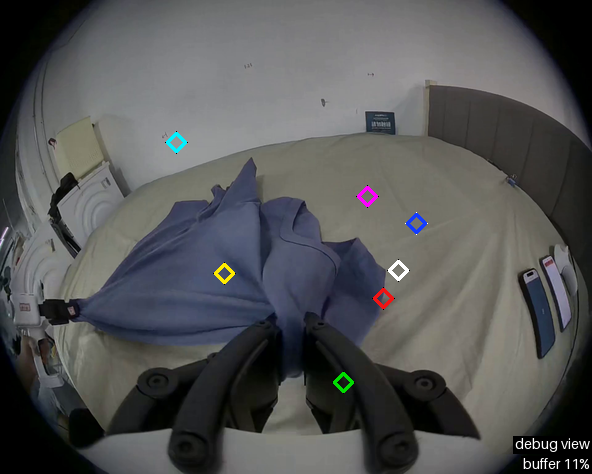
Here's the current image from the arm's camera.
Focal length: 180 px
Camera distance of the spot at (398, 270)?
18.3 centimetres
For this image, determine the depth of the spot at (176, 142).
82.3 centimetres
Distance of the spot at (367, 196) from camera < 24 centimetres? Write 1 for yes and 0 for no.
0
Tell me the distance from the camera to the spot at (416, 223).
22.7 centimetres
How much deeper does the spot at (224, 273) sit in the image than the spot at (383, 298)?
3.5 centimetres
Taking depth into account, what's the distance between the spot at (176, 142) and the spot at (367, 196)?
114.6 centimetres
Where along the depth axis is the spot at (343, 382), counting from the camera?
4.7 centimetres
